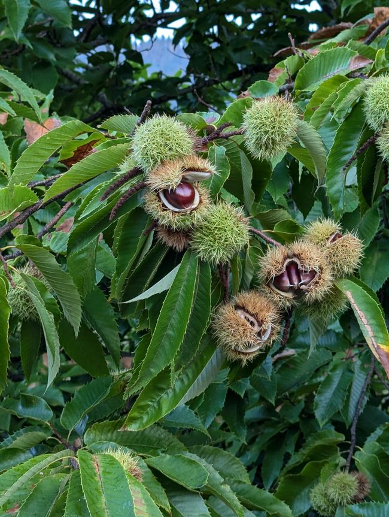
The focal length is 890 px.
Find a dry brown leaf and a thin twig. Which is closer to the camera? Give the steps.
Dry brown leaf: pixel (79, 154), depth ≈ 86.2 cm
Thin twig: pixel (358, 413), depth ≈ 110.4 cm
Compare the depths: 86.2 < 110.4
Closer to the camera: dry brown leaf
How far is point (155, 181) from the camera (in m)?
0.700
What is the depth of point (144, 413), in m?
0.750
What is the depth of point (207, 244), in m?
0.710
